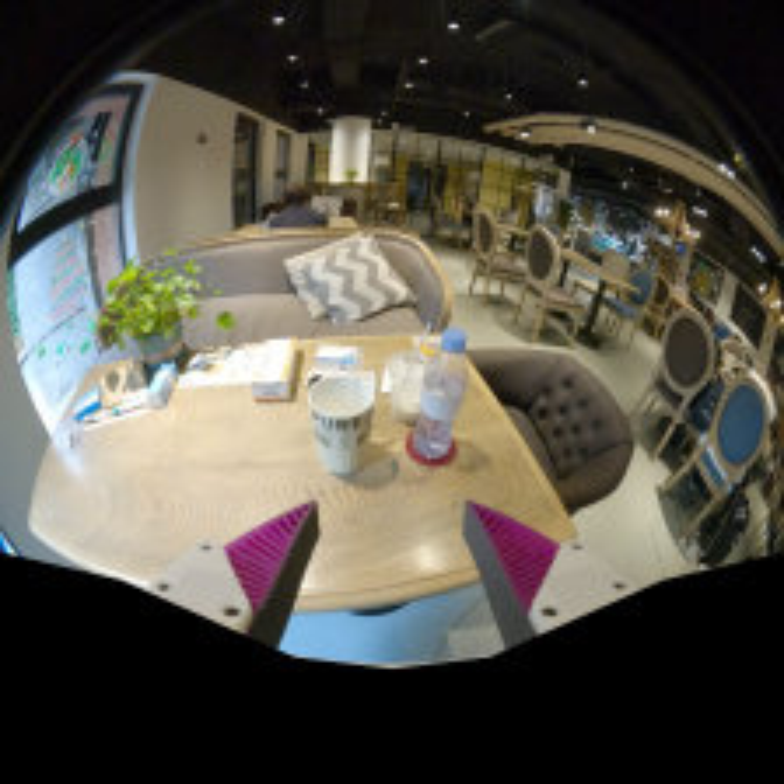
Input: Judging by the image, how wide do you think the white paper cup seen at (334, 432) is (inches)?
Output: 2.9
